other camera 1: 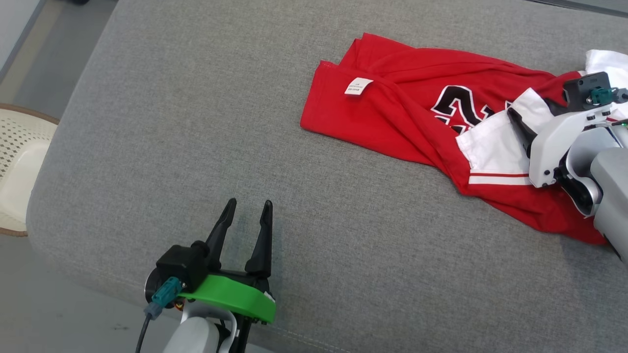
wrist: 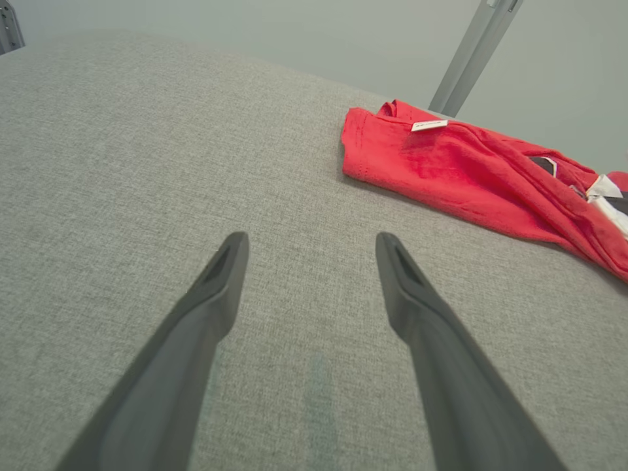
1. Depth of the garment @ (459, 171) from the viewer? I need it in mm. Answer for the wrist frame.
253 millimeters
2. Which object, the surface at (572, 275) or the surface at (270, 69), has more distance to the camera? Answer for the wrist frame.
the surface at (270, 69)
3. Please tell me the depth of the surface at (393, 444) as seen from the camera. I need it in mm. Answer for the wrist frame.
137 millimeters
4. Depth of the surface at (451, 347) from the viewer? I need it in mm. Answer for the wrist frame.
68 millimeters
